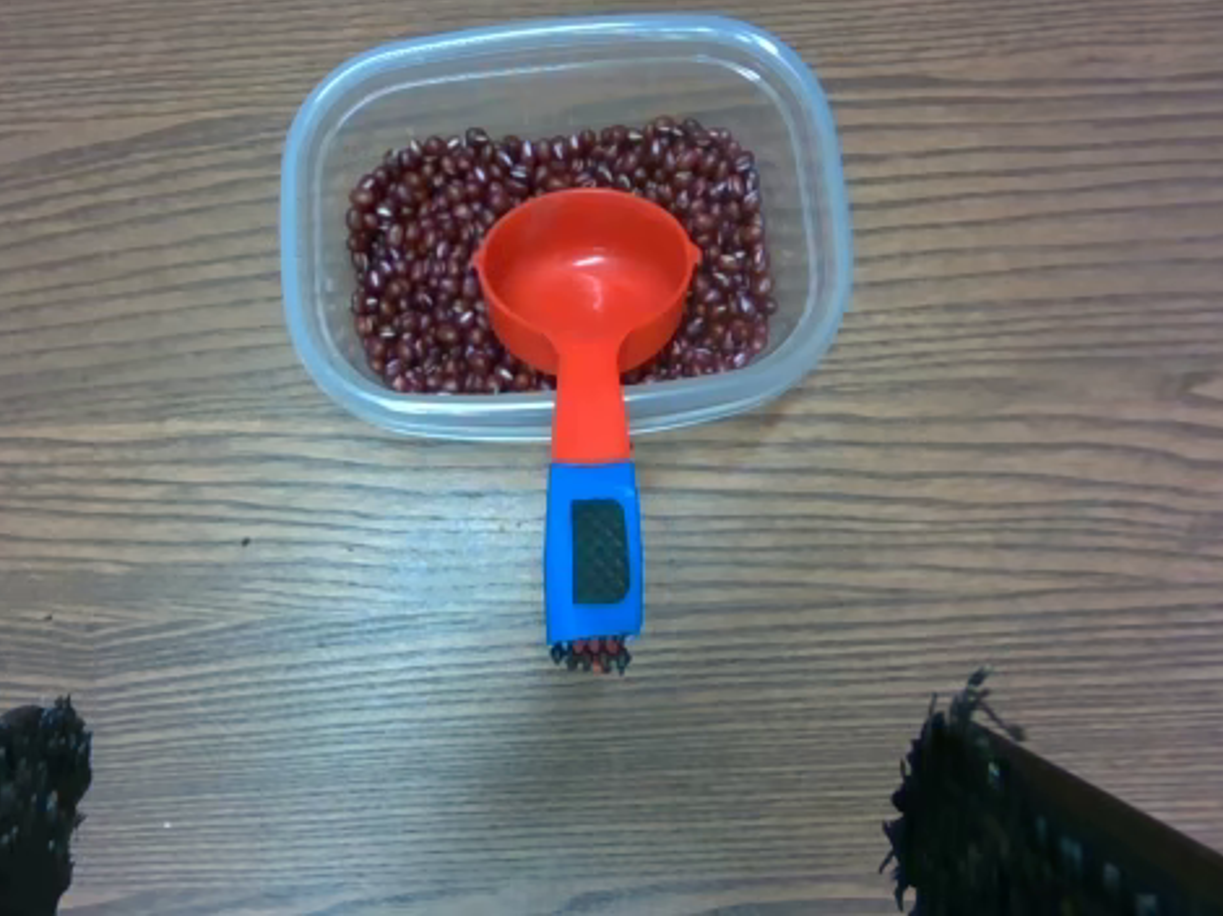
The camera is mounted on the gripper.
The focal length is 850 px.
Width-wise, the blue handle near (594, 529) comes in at 2.2 centimeters.
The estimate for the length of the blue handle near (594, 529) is 4.3 centimeters.
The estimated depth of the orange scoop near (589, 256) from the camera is 28.3 centimeters.
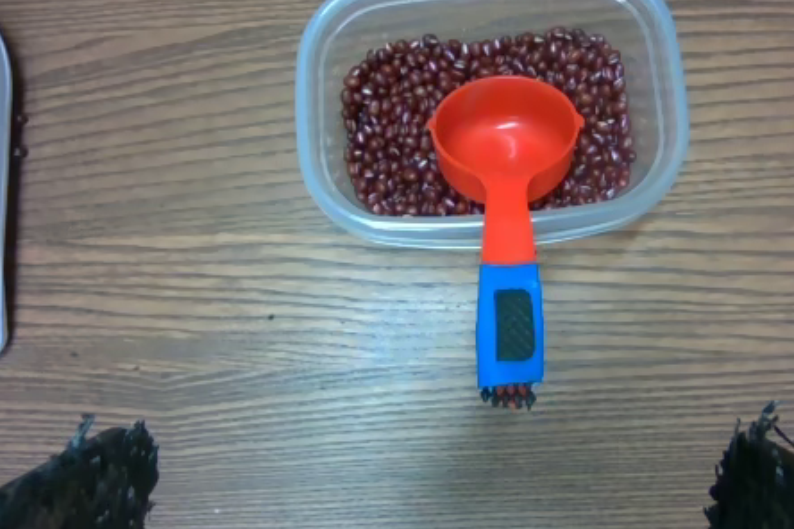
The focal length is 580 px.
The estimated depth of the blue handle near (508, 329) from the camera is 19.9 centimeters.
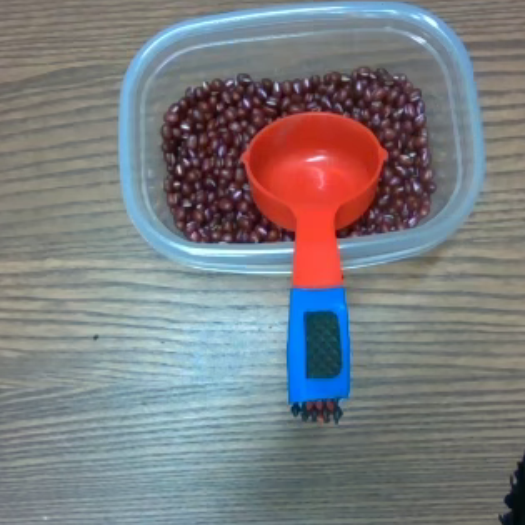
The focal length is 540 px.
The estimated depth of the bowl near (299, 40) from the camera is 25.5 centimeters.
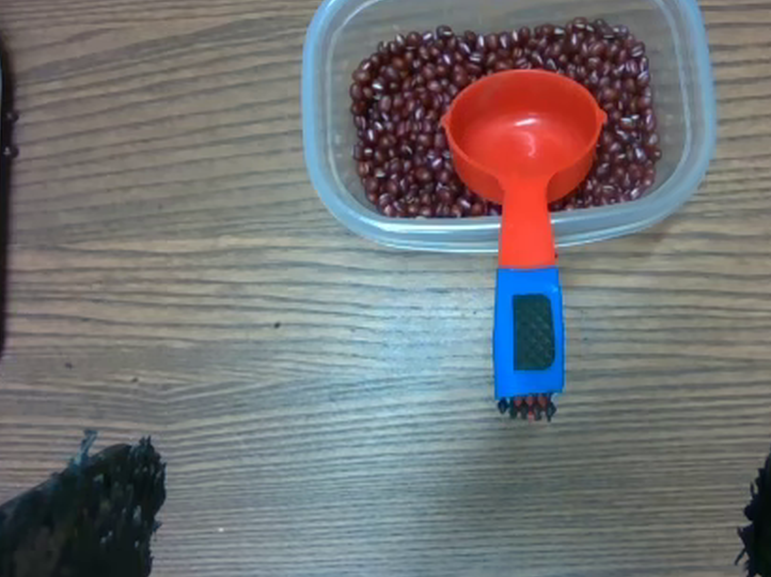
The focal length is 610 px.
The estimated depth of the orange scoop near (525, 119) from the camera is 28.3 centimeters.
